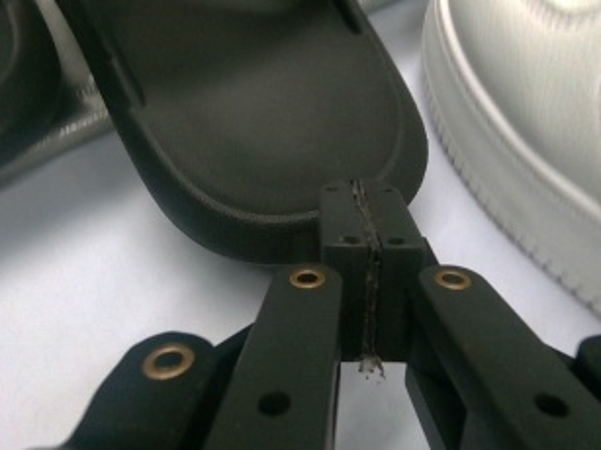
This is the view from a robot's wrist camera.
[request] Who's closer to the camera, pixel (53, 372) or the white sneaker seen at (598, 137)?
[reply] The white sneaker seen at (598, 137).
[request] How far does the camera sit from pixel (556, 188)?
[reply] 0.110 m.
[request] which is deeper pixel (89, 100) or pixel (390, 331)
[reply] Pixel (89, 100).
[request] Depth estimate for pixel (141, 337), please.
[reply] 0.126 m.
